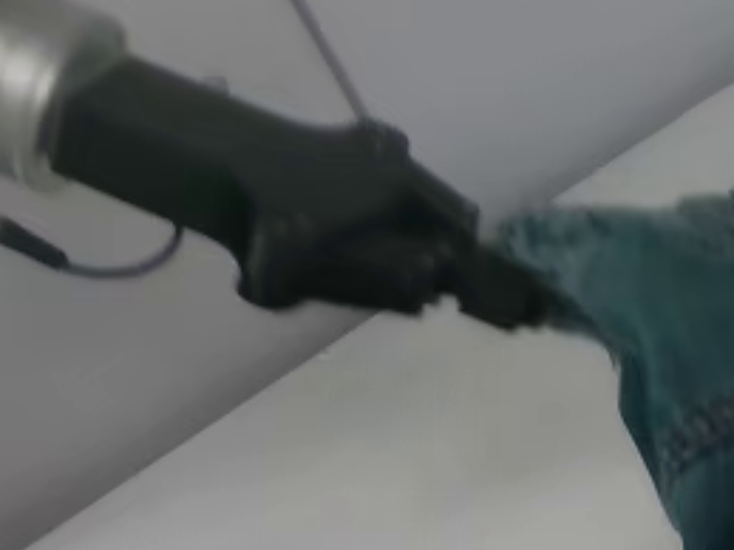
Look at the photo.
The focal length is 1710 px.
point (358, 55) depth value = 84.9 cm
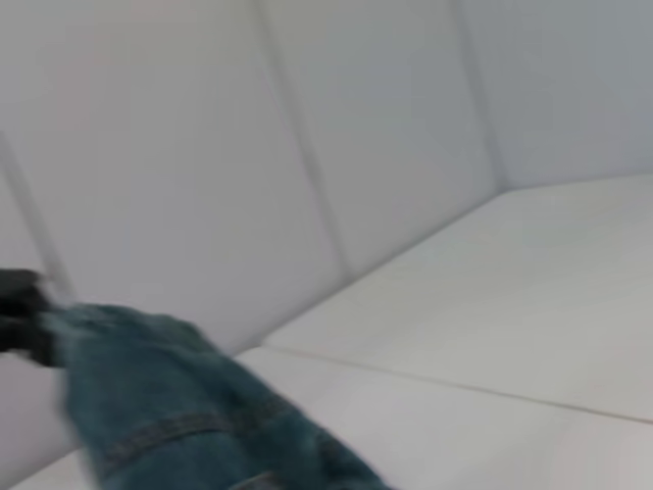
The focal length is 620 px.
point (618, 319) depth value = 54.8 cm
